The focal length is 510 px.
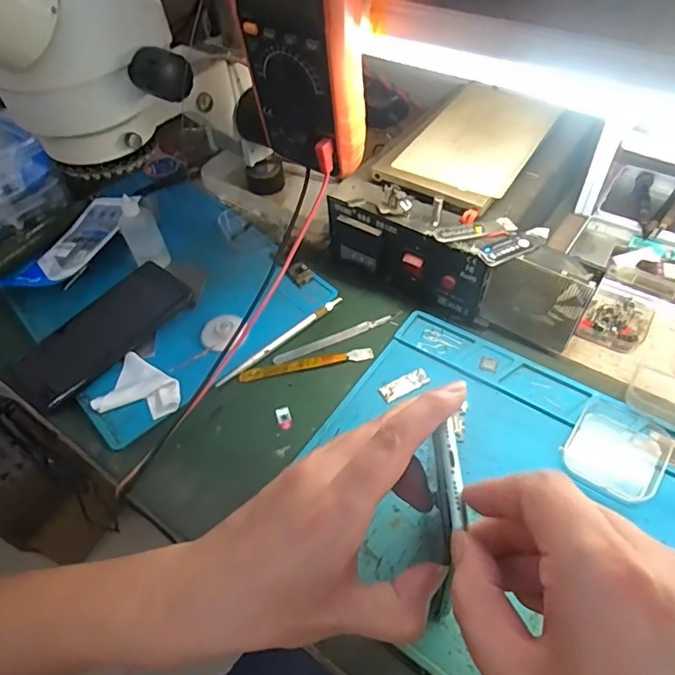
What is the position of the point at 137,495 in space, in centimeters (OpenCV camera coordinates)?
(-15.6, 12.3, 39.5)

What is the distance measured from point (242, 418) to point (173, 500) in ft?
0.272

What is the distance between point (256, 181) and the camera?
584 mm

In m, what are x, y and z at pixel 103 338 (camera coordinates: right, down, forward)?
(-0.244, 0.001, 0.527)

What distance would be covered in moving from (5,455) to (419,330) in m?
1.140

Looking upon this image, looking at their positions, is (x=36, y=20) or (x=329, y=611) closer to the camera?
(x=329, y=611)

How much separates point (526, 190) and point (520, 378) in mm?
168

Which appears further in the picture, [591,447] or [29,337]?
[29,337]

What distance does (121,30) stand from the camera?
1.112 ft

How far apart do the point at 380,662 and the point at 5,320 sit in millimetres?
474

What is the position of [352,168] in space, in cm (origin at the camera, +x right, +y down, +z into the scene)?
(1.2, -13.5, 40.3)

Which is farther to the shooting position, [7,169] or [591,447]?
[7,169]

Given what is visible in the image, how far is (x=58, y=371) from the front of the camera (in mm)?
501

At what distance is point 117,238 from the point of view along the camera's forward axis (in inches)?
21.40

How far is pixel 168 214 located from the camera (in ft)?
2.030

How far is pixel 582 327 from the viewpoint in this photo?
462 mm

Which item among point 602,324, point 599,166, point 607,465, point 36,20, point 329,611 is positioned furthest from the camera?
point 599,166

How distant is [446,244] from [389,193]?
0.222ft

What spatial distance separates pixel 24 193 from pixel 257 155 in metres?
0.281

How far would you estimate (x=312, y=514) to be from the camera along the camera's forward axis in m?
0.217

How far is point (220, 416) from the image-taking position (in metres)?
0.430

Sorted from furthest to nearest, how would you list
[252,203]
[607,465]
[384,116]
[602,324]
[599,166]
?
[384,116]
[252,203]
[599,166]
[602,324]
[607,465]

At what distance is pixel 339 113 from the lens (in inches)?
14.14
